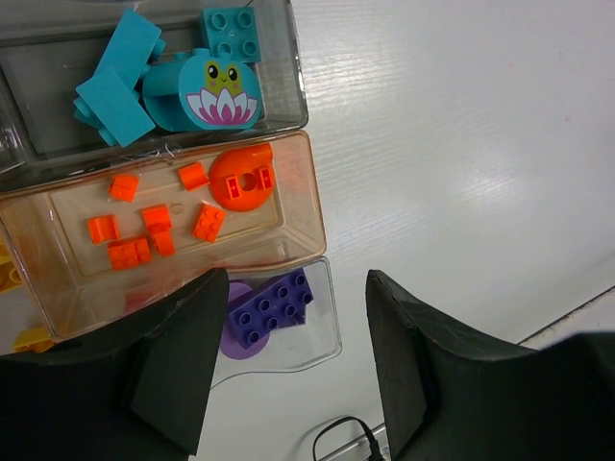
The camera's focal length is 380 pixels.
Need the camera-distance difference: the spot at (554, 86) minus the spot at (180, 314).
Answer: 0.280 metres
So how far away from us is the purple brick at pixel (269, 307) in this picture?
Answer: 0.257 metres
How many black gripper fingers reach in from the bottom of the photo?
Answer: There are two black gripper fingers.
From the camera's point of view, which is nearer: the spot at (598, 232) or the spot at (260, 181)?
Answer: the spot at (260, 181)
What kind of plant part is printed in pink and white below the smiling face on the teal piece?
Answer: Flower
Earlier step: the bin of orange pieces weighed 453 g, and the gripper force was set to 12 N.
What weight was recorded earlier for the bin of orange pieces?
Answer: 453 g
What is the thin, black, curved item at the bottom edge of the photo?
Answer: A black cable
